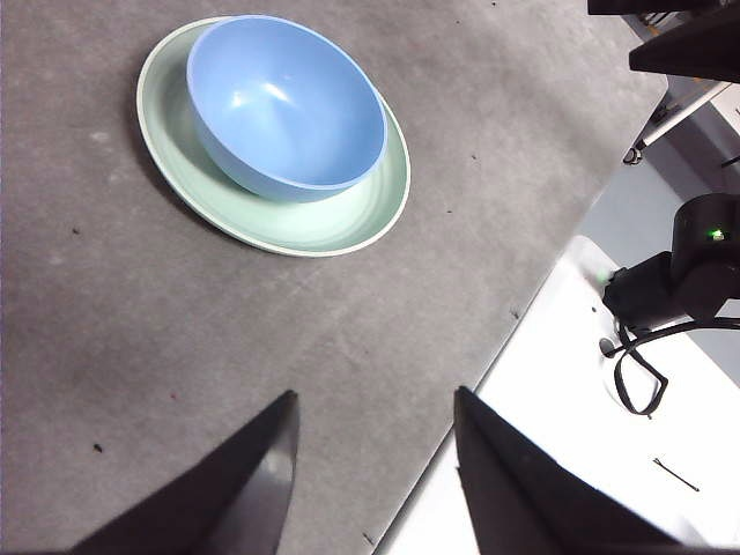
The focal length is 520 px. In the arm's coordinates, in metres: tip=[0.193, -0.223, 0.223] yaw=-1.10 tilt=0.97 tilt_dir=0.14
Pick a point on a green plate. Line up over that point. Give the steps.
Green plate: pixel (340, 224)
Where the gripper would land: (220, 512)
Gap right in the image ≈ 0.056 m
Gap up in the image ≈ 0.198 m
Image right, in the arm's axes = (cos(yaw), sin(yaw)) = (cos(-1.10), sin(-1.10)) = (0.454, -0.891)
Image up, in the arm's axes = (-sin(yaw), cos(yaw)) = (0.891, 0.454)
Move = gap right * image right + gap up * image up = 0.056 * (0.454, -0.891) + 0.198 * (0.891, 0.454) = (0.202, 0.040) m
Target = tip + move = (0.193, -0.223) + (0.202, 0.040) = (0.395, -0.183) m
Length of the move = sqrt(0.202^2 + 0.040^2) = 0.206 m
Lined up before the move (within 0.02 m)? 0.206 >= 0.02, so no
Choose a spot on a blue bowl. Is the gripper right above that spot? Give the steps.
Blue bowl: pixel (291, 115)
Where the gripper would land: (220, 512)
Gap right in the image ≈ 0.008 m
Gap up in the image ≈ 0.279 m
Image right, in the arm's axes = (cos(yaw), sin(yaw)) = (cos(-1.10), sin(-1.10)) = (0.454, -0.891)
Image up, in the arm's axes = (-sin(yaw), cos(yaw)) = (0.891, 0.454)
Move = gap right * image right + gap up * image up = 0.008 * (0.454, -0.891) + 0.279 * (0.891, 0.454) = (0.252, 0.120) m
Target = tip + move = (0.193, -0.223) + (0.252, 0.120) = (0.445, -0.103) m
Length of the move = sqrt(0.252^2 + 0.120^2) = 0.279 m
Lined up (within 0.02 m)? 0.279 >= 0.02, so no
